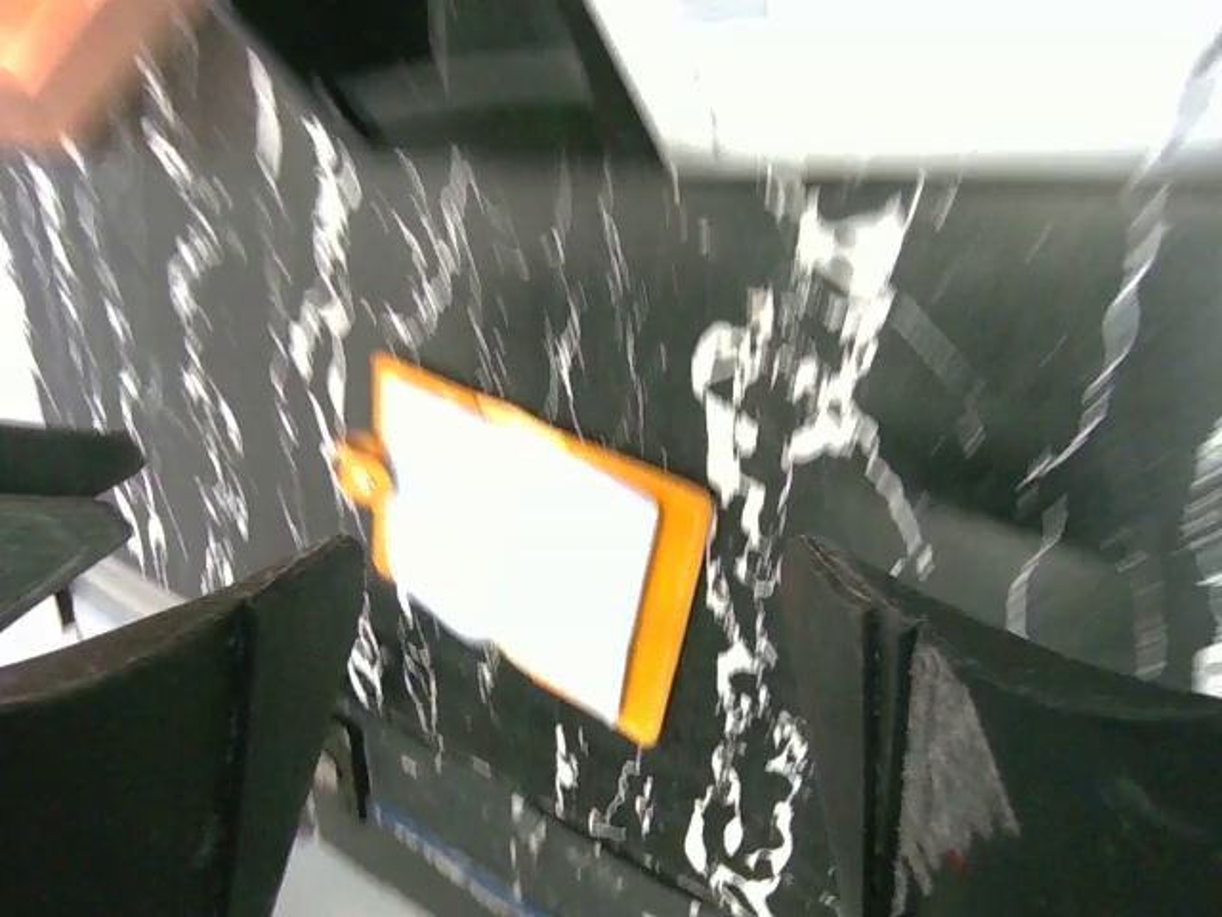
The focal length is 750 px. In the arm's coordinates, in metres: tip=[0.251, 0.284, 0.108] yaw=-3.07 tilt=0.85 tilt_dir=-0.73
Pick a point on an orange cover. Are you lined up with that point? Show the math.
Orange cover: at (684, 507)
Going straight down, the gripper lands at: (774, 447)
Offset right in the picture: about -0.027 m
Offset up in the picture: about -0.024 m
Picture right, in the arm's axes = (cos(yaw), sin(yaw)) = (cos(-3.07), sin(-3.07)) = (-0.997, -0.072)
Picture up, in the arm's axes = (-sin(yaw), cos(yaw)) = (0.072, -0.997)
Move = offset right * picture right + offset up * picture up = -0.027 * (-0.997, -0.072) + (-0.024) * (0.072, -0.997) = (0.025, 0.026) m
New position = tip + move = (0.251, 0.284) + (0.025, 0.026) = (0.276, 0.310) m
Length of the move = sqrt(0.025^2 + 0.026^2) = 0.036 m
Lined up (within 0.02 m)? 0.036 >= 0.02, so no
